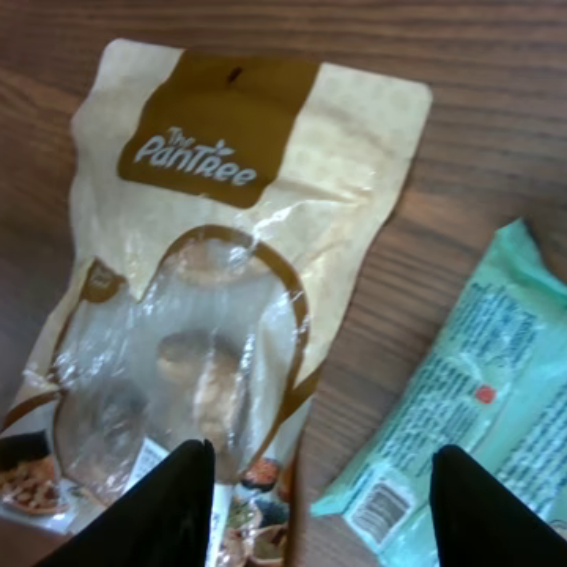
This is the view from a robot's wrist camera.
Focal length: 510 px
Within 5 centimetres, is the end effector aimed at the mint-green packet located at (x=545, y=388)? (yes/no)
No
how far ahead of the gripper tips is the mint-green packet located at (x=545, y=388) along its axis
1.9 inches
